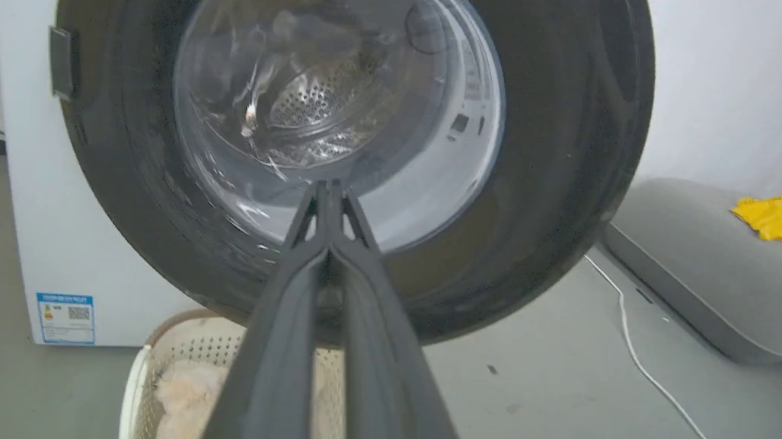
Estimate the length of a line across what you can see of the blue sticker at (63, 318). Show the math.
Real span ≈ 7.0 cm
Edges: (39, 318), (94, 318)
Span in the image = 94 − 39 = 55 px
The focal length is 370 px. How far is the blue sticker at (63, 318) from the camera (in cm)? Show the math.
Distance = focal length × real span / span in the image = 370 × 7.0 / 55 = 47.1 cm
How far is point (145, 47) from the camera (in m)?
0.343
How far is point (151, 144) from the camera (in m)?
0.383
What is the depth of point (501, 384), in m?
0.744
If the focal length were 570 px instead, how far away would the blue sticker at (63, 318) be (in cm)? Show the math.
Distance = focal length × real span / span in the image = 570 × 7.0 / 55 = 72.5 cm
